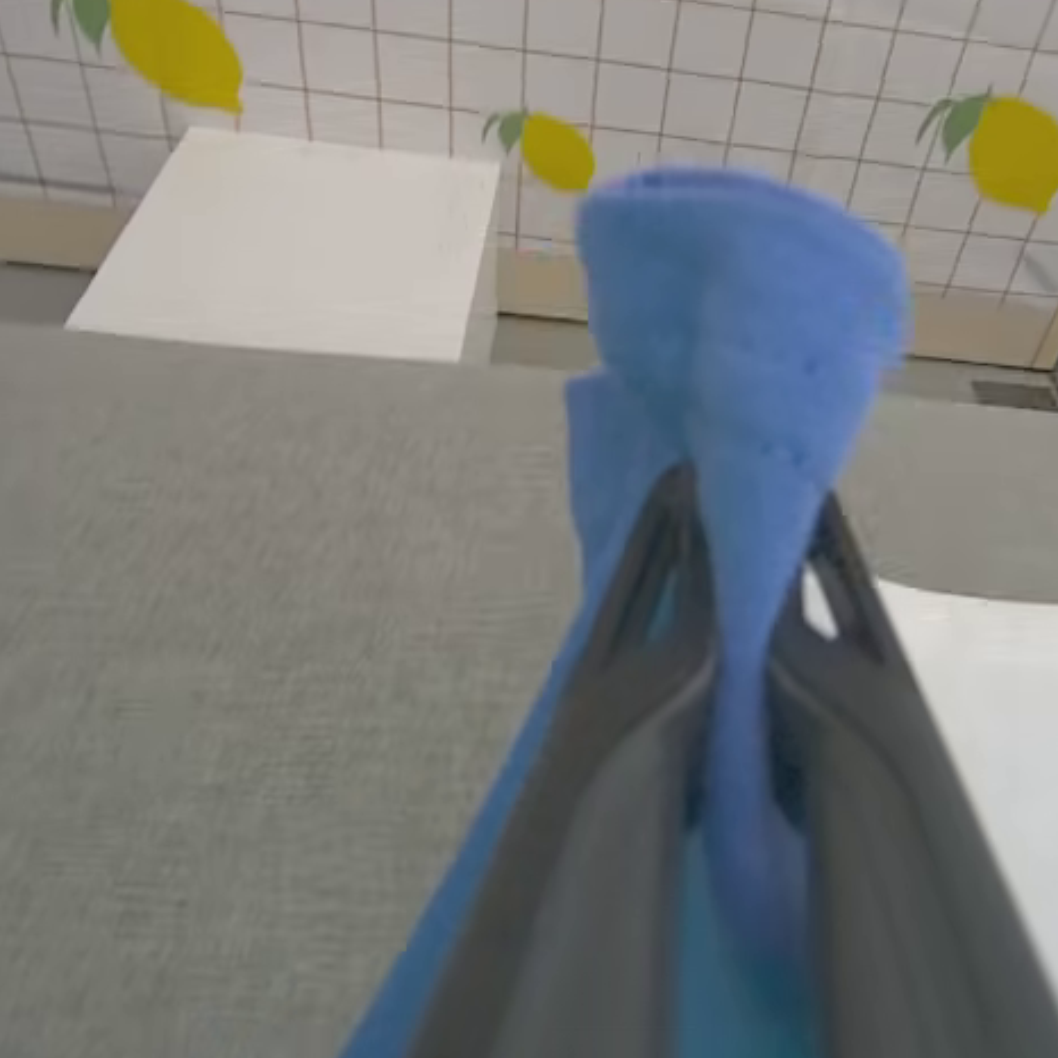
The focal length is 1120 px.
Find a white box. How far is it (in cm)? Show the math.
Pixel: (300, 244)
Edges: (126, 227), (492, 265)
Size in pixels = √((492 - 126)² + (265 - 227)²) = 368 px
Actual size ≈ 23.2 cm
Distance from the camera = focal length × actual size / size in pixels = 1120 × 23.2 / 368 = 70.6 cm
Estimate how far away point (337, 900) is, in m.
0.218
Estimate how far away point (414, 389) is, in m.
0.335
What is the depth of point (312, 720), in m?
0.245
